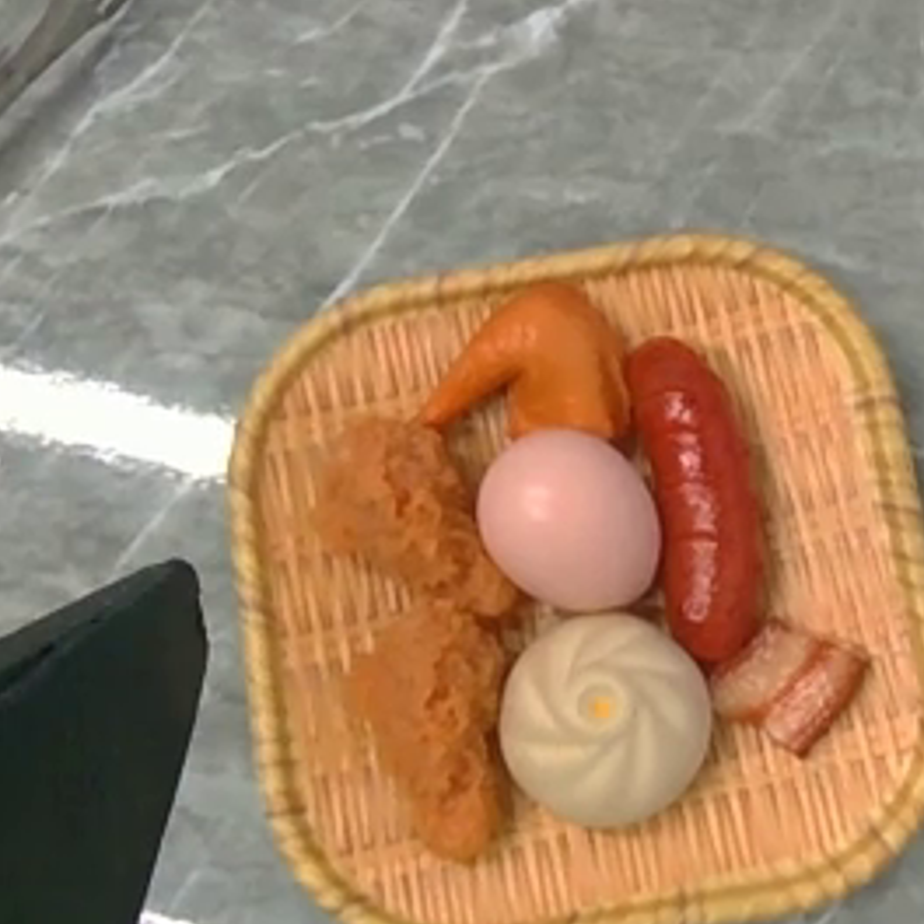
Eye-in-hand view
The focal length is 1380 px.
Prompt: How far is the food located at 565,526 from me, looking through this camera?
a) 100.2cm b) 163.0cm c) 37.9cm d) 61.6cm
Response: c)

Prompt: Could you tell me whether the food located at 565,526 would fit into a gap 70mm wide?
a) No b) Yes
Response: b)

